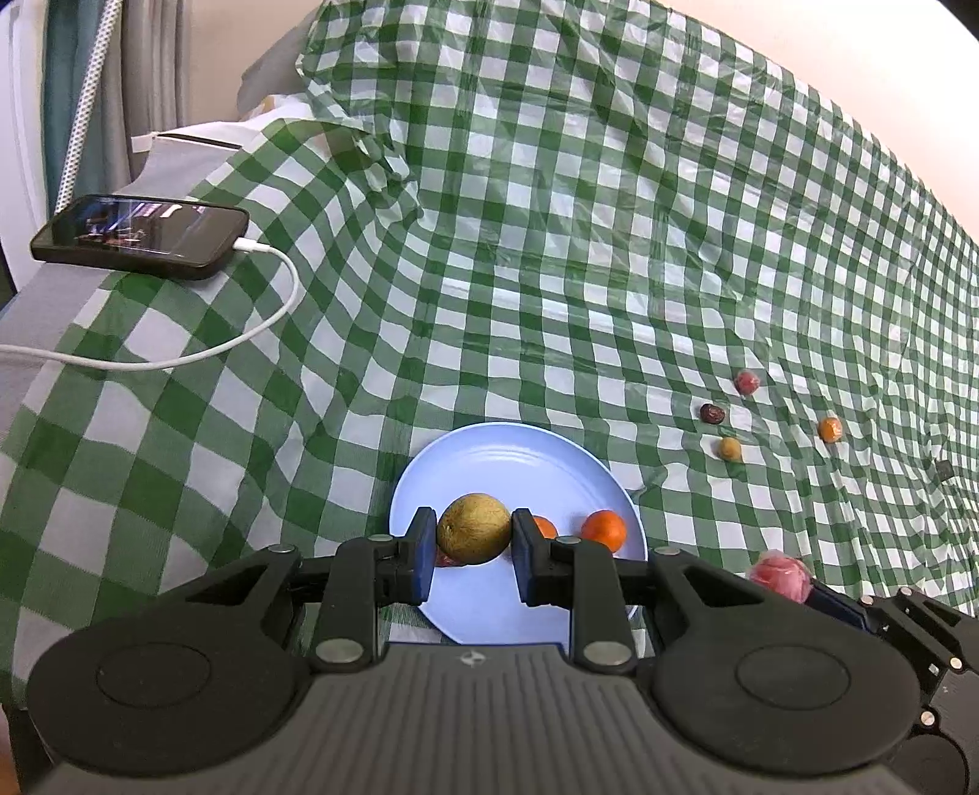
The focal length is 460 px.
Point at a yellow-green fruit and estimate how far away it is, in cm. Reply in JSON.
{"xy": [474, 525], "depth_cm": 14.0}
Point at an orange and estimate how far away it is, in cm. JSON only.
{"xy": [606, 528], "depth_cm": 32.7}
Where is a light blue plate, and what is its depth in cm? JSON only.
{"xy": [532, 468], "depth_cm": 37.8}
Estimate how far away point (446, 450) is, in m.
0.36
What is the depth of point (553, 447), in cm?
38.5
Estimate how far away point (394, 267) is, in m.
0.49
